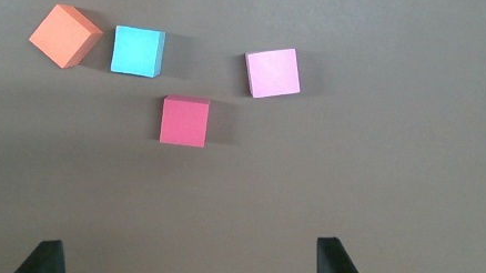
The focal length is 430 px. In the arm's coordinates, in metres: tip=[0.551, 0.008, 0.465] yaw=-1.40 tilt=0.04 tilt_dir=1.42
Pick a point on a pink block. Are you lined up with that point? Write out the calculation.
Pink block: pixel (184, 122)
Where the gripper would land: (223, 96)
Error right in the image ≈ -0.049 m
Error up in the image ≈ -0.027 m
Image right, in the arm's axes = (cos(yaw), sin(yaw)) = (cos(-1.40), sin(-1.40)) = (0.170, -0.985)
Image up, in the arm's axes = (-sin(yaw), cos(yaw)) = (0.985, 0.170)
Move = error right × image right + error up × image up = -0.049 × (0.170, -0.985) + (-0.027) × (0.985, 0.170) = (-0.035, 0.044) m
New position = tip + move = (0.551, 0.008) + (-0.035, 0.044) = (0.516, 0.052) m
Distance to move = √((-0.035)² + 0.044²) = 0.056 m
Lined up (within 0.02 m)? 0.056 ≥ 0.02, so no
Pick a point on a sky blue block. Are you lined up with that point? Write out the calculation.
Sky blue block: pixel (137, 47)
Where the gripper would land: (223, 96)
Error right in the image ≈ -0.111 m
Error up in the image ≈ 0.074 m
Image right, in the arm's axes = (cos(yaw), sin(yaw)) = (cos(-1.40), sin(-1.40)) = (0.170, -0.985)
Image up, in the arm's axes = (-sin(yaw), cos(yaw)) = (0.985, 0.170)
Move = error right × image right + error up × image up = -0.111 × (0.170, -0.985) + 0.074 × (0.985, 0.170) = (0.054, 0.122) m
New position = tip + move = (0.551, 0.008) + (0.054, 0.122) = (0.605, 0.130) m
Distance to move = √(0.054² + 0.122²) = 0.133 m
Lined up (within 0.02 m)? 0.133 ≥ 0.02, so no
